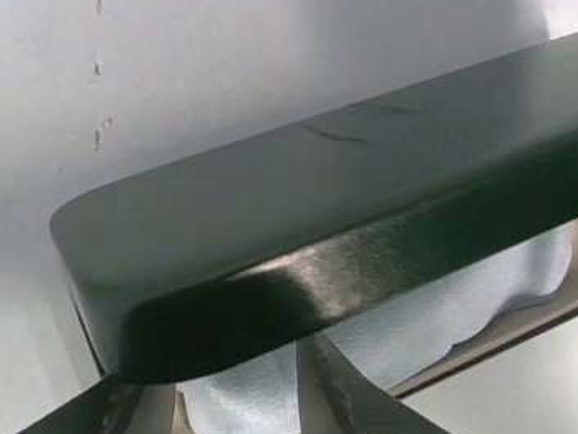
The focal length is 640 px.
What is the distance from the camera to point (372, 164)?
0.111 m

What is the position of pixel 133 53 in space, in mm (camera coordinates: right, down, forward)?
(-37, -39, 152)

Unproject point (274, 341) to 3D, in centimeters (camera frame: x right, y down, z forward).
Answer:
(-0.2, 1.7, 8.5)

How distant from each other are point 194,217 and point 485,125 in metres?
0.055

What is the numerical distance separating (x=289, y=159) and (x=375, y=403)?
0.173 feet

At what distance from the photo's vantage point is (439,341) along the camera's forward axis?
18.5 centimetres

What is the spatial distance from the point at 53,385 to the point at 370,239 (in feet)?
0.338

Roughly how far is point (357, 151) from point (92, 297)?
5.8 cm

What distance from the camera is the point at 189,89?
0.159 meters

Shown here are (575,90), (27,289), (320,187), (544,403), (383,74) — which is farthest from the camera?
(544,403)

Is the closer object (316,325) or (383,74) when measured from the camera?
(316,325)

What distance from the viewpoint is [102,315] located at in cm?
8.1

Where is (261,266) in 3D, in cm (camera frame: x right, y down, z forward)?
(-0.4, 0.6, 8.3)

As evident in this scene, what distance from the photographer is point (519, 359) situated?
21.5cm

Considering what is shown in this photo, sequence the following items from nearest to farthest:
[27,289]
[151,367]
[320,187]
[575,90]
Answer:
[151,367] < [320,187] < [575,90] < [27,289]

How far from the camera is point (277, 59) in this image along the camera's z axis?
0.167 m

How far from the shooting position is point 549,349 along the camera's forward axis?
220mm

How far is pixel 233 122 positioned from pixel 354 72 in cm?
3.7

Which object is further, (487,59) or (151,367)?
(487,59)

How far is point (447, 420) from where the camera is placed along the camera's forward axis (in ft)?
0.676

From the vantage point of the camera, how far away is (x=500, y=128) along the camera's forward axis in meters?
0.114

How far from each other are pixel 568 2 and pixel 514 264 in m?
0.082

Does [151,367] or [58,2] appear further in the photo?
[58,2]
